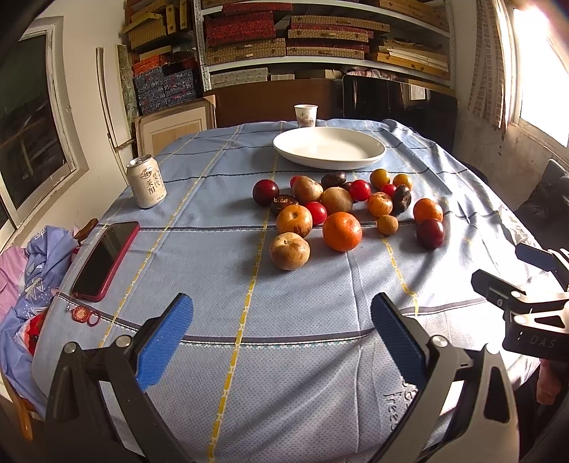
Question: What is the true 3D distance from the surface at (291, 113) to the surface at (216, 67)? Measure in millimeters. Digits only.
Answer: 632

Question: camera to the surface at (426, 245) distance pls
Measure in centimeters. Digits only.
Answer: 23.6

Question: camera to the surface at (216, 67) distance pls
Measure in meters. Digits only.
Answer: 1.107

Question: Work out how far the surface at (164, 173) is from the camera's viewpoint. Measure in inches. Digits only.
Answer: 18.3

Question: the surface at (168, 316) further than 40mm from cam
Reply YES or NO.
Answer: YES

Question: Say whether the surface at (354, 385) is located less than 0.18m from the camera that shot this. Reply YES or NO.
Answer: YES

